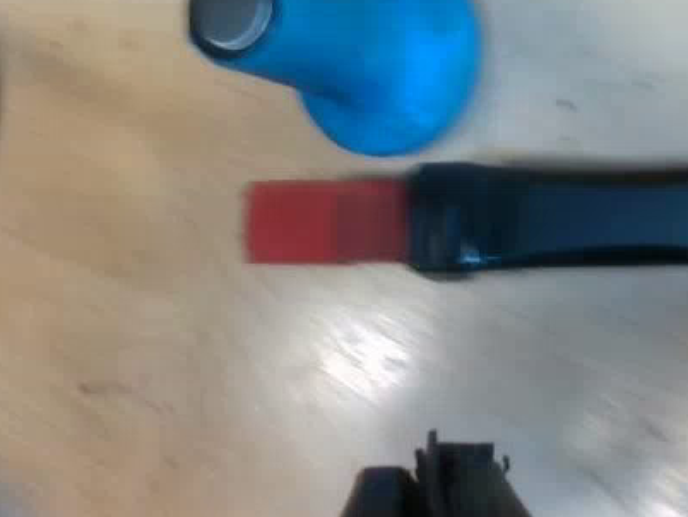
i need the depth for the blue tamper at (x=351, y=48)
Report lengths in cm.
The blue tamper at (x=351, y=48) sits about 24.6 cm away.
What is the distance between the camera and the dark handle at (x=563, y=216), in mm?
Roughly 235 mm.
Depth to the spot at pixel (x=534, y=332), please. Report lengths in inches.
I'd estimate 10.1 in.
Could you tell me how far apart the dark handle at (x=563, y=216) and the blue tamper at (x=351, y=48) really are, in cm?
Just about 6.3 cm.
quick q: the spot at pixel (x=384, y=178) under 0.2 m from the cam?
No
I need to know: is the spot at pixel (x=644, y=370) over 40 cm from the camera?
No
